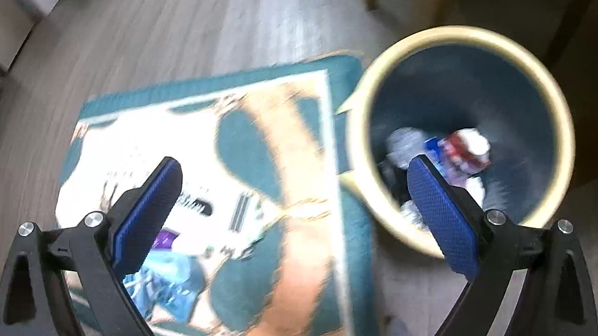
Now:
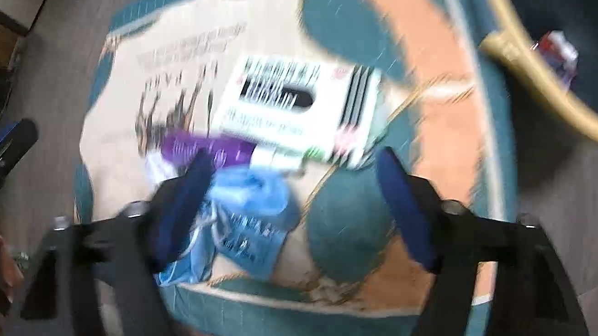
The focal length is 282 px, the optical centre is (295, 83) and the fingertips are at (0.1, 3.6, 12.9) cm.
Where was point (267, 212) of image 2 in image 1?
[185, 280]
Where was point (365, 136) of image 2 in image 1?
[244, 239]
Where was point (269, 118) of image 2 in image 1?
[185, 219]
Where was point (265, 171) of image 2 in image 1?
[182, 254]
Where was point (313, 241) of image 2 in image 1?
[214, 302]
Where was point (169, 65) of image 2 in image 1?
[125, 161]
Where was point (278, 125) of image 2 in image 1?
[190, 225]
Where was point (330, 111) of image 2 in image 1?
[223, 220]
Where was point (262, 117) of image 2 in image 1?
[181, 217]
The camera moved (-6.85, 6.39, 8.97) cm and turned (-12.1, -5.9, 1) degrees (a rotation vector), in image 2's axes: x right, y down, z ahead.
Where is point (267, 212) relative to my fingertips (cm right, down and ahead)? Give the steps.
In image 1: (185, 280)
Lens distortion: too large to triangulate
Estimated depth ≈ 16.3 cm
Right of the camera ≈ -1.8 cm
Down from the camera ≈ 8.1 cm
From the fingertips = (right, down, depth) − fingertips = (-1.8, 8.1, 16.3) − (0.1, 3.6, 12.9) = (-1.9, 4.5, 3.4) cm
Between the fingers? no
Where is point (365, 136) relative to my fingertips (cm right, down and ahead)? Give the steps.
In image 1: (244, 239)
Lens distortion: too large to triangulate
Estimated depth ≈ 18.2 cm
Right of the camera ≈ 4.7 cm
Down from the camera ≈ 3.5 cm
From the fingertips = (right, down, depth) − fingertips = (4.7, 3.5, 18.2) − (0.1, 3.6, 12.9) = (4.6, -0.1, 5.3) cm
Between the fingers? no
